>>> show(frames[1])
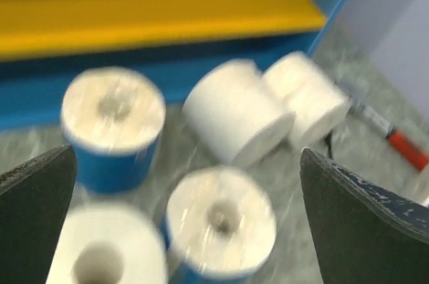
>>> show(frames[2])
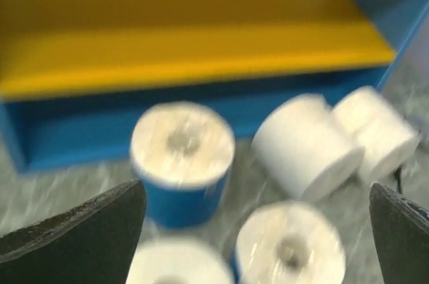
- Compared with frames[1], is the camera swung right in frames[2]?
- no
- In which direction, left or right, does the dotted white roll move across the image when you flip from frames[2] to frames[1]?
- left
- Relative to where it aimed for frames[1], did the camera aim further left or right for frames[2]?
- left
